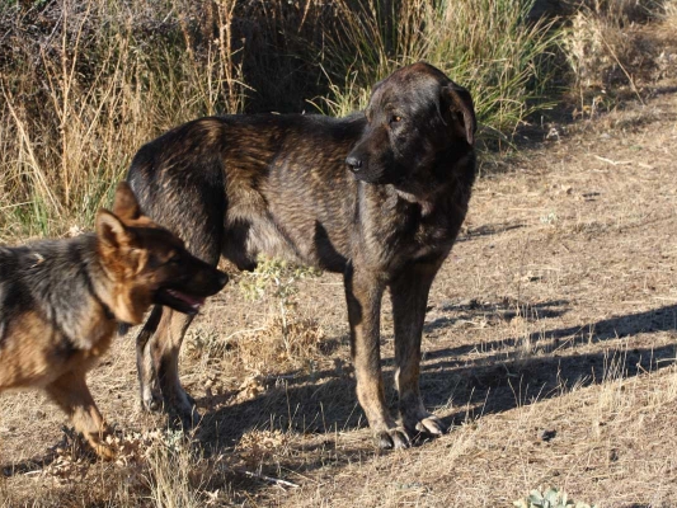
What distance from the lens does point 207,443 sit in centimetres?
1096

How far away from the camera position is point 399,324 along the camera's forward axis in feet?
36.8

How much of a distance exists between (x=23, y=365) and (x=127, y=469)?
83cm

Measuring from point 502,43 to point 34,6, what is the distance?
559 cm

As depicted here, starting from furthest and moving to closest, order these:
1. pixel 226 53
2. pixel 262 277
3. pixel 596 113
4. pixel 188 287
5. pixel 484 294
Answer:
pixel 596 113 > pixel 226 53 > pixel 484 294 > pixel 262 277 > pixel 188 287

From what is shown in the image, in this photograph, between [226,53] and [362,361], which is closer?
[362,361]

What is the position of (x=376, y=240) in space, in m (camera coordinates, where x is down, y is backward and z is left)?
(-0.07, -10.39, -0.20)

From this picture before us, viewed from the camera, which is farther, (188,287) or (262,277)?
(262,277)

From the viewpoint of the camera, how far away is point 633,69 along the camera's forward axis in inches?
933

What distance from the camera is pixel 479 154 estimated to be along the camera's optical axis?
64.2 ft

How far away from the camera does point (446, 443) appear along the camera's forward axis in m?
10.6

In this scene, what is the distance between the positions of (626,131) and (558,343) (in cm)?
841

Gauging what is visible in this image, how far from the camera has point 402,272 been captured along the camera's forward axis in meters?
10.7

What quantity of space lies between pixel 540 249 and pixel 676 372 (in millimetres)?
4656

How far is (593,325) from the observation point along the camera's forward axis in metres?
13.3

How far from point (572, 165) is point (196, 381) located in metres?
7.84

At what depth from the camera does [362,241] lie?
34.5 ft

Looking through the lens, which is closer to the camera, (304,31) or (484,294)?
(484,294)

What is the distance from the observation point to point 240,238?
37.7 ft

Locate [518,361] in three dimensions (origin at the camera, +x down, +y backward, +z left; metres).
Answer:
(0.65, -12.29, -1.09)

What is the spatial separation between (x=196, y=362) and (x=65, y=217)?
3.95 meters

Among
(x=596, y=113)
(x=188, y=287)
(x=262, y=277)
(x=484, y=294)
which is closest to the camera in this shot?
(x=188, y=287)

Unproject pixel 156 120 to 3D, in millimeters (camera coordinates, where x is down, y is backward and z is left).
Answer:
(-1153, -17461, 1563)
